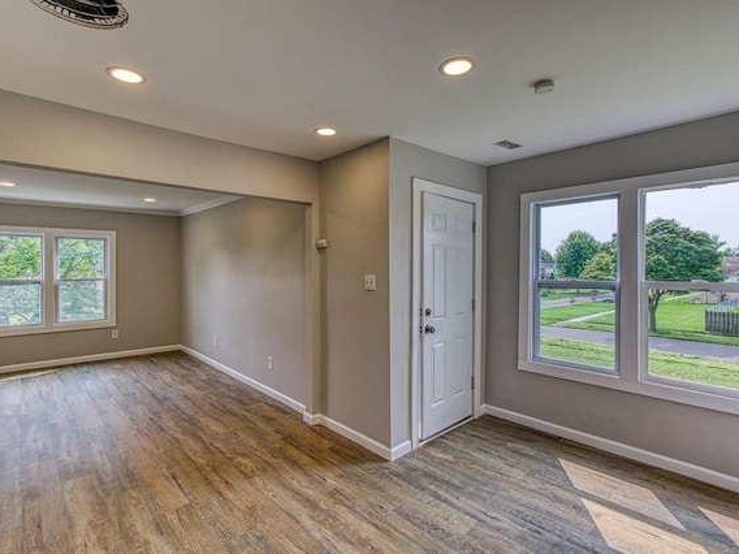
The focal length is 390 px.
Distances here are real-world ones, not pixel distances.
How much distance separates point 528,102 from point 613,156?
1.18 meters

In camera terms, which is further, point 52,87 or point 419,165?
point 419,165

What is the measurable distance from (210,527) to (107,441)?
1.67m

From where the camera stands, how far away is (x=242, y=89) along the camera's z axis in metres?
2.10

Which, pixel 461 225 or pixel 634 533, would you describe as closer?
pixel 634 533

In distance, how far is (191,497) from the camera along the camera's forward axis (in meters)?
2.45

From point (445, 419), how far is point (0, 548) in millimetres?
2983

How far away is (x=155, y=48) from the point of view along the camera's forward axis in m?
1.70

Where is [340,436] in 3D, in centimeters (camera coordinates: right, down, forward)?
(-25, 137, 335)

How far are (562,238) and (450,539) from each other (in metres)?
2.50

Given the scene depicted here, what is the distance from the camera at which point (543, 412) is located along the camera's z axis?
3.50m

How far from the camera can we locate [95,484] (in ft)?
8.47

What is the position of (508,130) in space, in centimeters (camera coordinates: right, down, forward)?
(98, -104, 282)

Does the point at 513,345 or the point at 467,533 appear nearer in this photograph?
the point at 467,533

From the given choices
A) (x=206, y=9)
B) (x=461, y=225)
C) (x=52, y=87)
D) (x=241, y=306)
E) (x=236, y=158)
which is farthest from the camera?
(x=241, y=306)

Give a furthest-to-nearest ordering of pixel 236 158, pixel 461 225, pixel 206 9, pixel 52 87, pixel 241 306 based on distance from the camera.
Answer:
pixel 241 306, pixel 461 225, pixel 236 158, pixel 52 87, pixel 206 9

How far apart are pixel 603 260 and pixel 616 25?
2024mm

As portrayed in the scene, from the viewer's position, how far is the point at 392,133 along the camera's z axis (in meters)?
2.84

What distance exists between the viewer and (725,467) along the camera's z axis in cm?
262

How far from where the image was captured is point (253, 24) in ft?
5.05

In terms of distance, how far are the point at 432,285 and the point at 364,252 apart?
63cm

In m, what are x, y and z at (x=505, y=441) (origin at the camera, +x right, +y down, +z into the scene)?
(1.13, 1.37, 3.29)

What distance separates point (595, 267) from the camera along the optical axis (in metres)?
3.25
